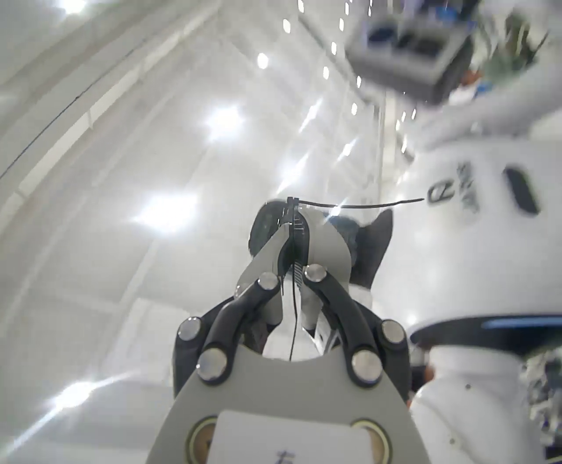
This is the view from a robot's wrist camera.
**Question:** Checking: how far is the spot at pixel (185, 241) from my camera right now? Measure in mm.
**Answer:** 2366mm

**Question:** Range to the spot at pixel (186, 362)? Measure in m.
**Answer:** 0.063m

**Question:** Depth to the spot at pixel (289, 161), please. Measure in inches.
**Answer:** 135.5in

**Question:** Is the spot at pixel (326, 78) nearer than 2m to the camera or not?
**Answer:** No

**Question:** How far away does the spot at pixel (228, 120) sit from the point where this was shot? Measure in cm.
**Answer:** 292.4cm

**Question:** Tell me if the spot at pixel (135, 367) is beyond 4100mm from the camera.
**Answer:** No

